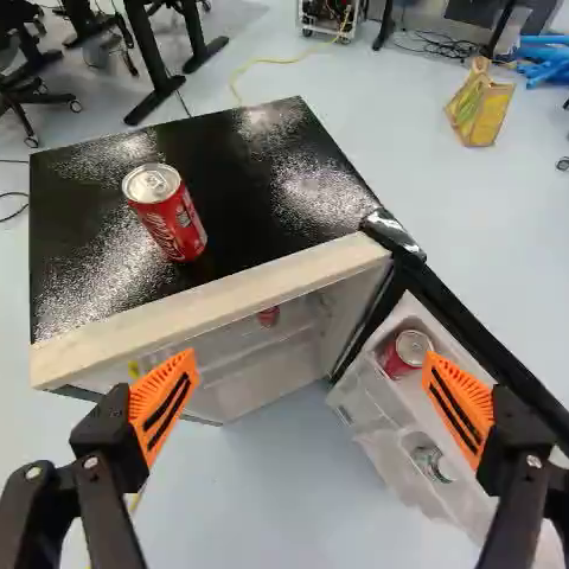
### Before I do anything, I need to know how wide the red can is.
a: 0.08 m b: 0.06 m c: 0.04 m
b

